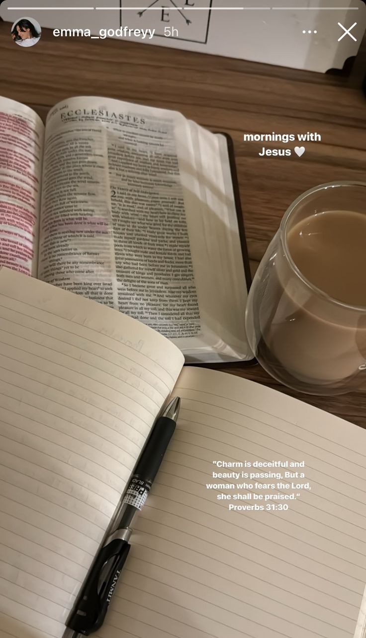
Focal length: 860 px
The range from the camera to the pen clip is 16 inches.
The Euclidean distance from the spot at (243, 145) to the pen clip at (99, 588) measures 12 inches.
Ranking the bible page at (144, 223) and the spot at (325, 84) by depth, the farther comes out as the spot at (325, 84).
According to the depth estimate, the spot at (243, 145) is 22 inches from the camera.
